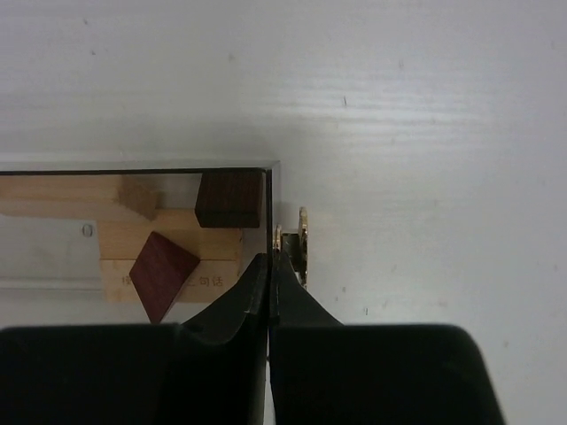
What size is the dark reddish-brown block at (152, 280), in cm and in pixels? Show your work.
True span: about 3.2 cm
Endpoints: (140, 300), (176, 245)
Span in the image = sqrt((176 - 140)^2 + (300 - 245)^2) = 66 px
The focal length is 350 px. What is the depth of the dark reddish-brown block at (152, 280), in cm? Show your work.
Distance = focal length * true span / span in the image = 350 * 3.2 / 66 = 17.0 cm
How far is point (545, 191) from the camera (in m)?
0.186
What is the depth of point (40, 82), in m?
0.181
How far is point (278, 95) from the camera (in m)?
0.179
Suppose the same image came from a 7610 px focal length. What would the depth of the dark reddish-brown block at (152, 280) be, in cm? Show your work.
Distance = focal length * true span / span in the image = 7610 * 3.2 / 66 = 369.0 cm
